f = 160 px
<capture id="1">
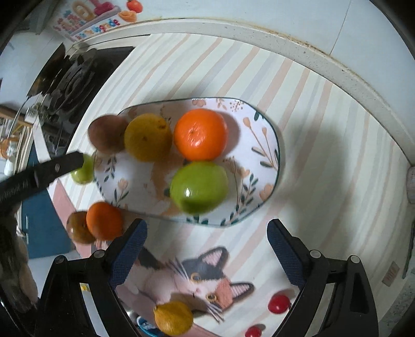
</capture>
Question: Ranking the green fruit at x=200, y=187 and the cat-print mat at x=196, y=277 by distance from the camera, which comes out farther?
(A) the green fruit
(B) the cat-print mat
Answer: (B) the cat-print mat

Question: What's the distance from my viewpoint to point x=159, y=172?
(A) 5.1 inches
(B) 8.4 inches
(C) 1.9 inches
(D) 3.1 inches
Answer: (B) 8.4 inches

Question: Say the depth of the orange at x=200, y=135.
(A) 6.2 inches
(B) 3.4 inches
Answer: (A) 6.2 inches

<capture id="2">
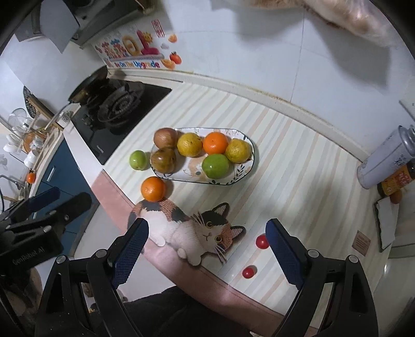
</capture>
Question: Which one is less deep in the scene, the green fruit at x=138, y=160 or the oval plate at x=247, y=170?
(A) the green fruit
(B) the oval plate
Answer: (B) the oval plate

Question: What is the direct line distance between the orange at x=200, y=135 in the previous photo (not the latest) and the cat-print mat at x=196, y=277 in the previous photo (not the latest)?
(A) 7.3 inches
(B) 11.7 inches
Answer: (A) 7.3 inches

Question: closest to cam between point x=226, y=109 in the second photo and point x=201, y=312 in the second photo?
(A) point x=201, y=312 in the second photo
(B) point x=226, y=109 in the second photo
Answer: (A) point x=201, y=312 in the second photo

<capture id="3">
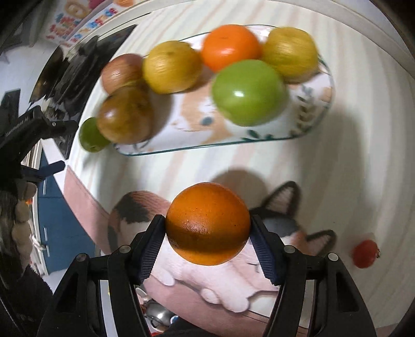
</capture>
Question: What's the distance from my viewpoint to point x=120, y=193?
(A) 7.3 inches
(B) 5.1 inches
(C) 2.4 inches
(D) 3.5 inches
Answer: (A) 7.3 inches

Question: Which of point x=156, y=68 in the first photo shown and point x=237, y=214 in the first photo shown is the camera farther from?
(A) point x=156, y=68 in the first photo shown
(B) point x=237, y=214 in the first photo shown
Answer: (A) point x=156, y=68 in the first photo shown

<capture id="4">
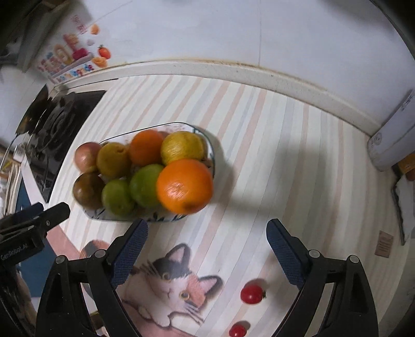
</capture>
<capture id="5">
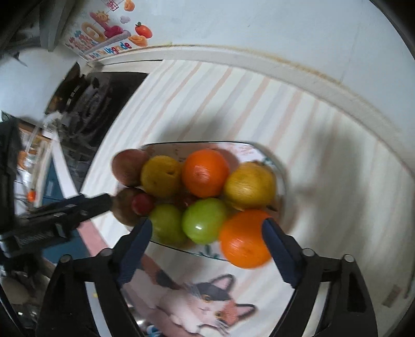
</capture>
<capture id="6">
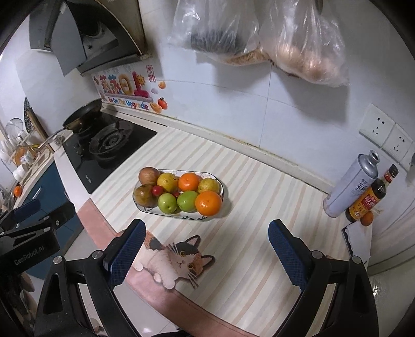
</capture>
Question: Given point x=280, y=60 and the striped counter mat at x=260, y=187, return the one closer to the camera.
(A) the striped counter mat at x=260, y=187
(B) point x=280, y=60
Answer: (B) point x=280, y=60

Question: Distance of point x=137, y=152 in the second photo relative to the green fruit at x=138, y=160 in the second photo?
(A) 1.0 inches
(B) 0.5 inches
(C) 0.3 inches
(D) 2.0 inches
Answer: (A) 1.0 inches

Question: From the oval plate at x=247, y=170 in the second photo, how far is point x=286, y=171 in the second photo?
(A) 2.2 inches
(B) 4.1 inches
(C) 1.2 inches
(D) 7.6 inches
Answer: (B) 4.1 inches

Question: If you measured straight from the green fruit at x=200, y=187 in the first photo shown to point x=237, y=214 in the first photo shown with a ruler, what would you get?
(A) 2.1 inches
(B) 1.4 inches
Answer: (A) 2.1 inches

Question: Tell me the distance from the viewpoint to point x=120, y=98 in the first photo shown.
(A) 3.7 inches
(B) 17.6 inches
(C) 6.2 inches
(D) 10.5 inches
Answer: (D) 10.5 inches

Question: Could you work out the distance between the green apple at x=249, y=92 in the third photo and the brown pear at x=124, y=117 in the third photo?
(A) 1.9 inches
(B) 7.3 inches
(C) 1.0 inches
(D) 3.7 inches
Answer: (D) 3.7 inches

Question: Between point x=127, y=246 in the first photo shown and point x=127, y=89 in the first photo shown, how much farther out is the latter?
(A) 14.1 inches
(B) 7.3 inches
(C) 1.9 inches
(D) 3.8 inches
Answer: (B) 7.3 inches

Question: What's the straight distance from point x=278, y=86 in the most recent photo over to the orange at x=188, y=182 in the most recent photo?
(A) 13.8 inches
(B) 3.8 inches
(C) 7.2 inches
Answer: (A) 13.8 inches

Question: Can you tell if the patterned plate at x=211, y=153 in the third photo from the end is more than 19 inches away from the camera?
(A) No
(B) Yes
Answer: (A) No

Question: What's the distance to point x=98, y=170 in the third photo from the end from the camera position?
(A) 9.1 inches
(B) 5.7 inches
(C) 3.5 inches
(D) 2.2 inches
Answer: (A) 9.1 inches

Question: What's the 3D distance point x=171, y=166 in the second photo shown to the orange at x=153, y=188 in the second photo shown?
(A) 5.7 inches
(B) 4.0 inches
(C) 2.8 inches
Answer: (C) 2.8 inches

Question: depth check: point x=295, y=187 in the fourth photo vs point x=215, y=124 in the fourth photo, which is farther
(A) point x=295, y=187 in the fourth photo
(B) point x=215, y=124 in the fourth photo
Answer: (B) point x=215, y=124 in the fourth photo

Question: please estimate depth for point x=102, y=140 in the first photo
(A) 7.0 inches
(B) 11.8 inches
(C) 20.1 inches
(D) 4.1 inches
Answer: (A) 7.0 inches

